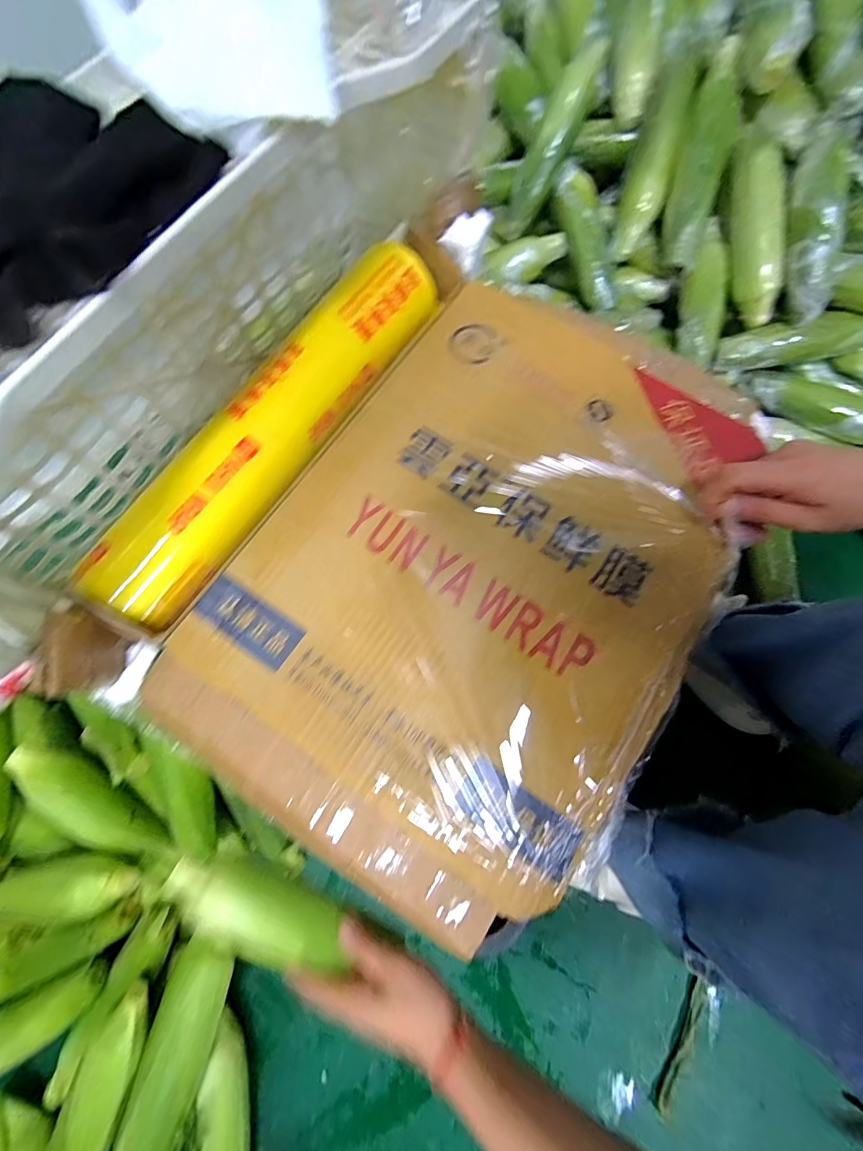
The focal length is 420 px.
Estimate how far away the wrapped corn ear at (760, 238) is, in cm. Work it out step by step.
Opposite edges: (756, 125), (756, 328)
Physical span ≈ 25.8 cm
Span in pixels = 328 - 125 = 203 px
Distance from the camera = focal length × physical span / span in pixels = 420 × 25.8 / 203 = 53.4 cm
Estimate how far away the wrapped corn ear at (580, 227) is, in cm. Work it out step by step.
Opposite edges: (567, 161), (608, 311)
Physical span ≈ 22.9 cm
Span in pixels = √((608 - 567)² + (311 - 161)²) = 156 px
Distance from the camera = focal length × physical span / span in pixels = 420 × 22.9 / 156 = 61.7 cm
